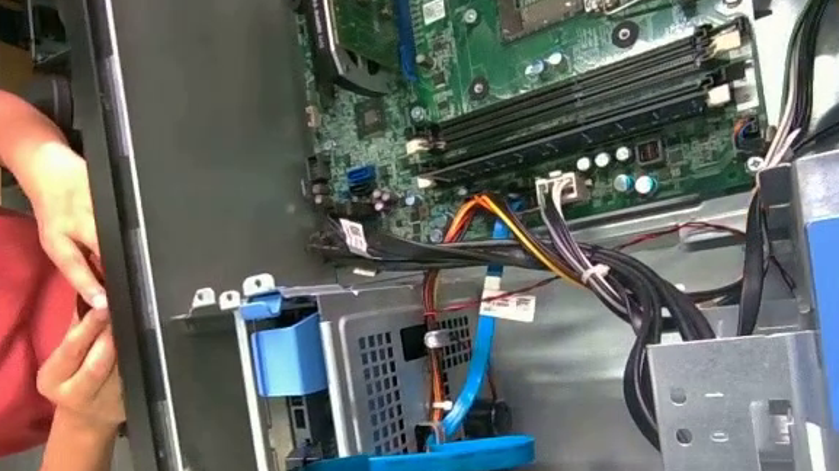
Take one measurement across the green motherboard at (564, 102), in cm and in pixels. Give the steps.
Actual size ~ 25.2 cm
Edge pixels: (308, 102), (761, 102)
Size in the image = 761 - 308 = 453 px
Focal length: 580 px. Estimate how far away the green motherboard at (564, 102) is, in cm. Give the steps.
Distance from the camera = focal length * actual size / size in the image = 580 * 25.2 / 453 = 32.3 cm
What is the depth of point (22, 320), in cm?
73.4
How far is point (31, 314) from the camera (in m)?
0.75
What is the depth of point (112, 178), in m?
0.25
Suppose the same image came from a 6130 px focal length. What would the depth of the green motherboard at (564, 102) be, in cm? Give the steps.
Distance from the camera = focal length * actual size / size in the image = 6130 * 25.2 / 453 = 341.0 cm
